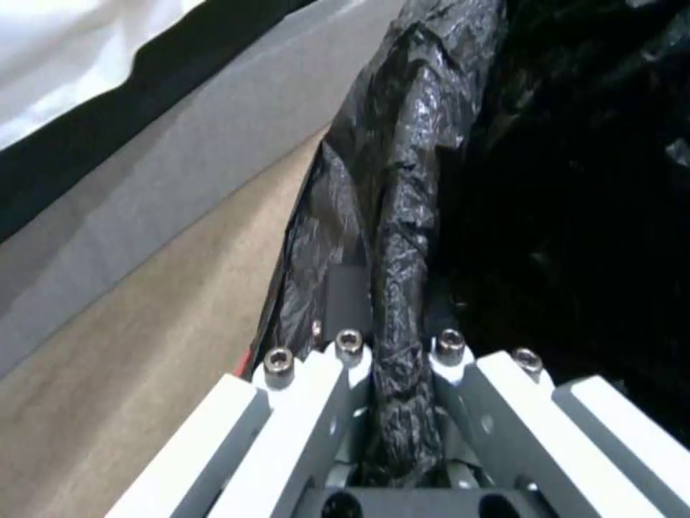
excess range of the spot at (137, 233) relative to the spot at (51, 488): 110 millimeters
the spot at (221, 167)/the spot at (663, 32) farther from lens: The spot at (221, 167)
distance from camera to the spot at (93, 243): 446 millimeters
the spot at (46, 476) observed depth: 389 millimeters
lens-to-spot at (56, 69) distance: 260 millimeters
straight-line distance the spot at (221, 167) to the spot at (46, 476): 366 millimeters
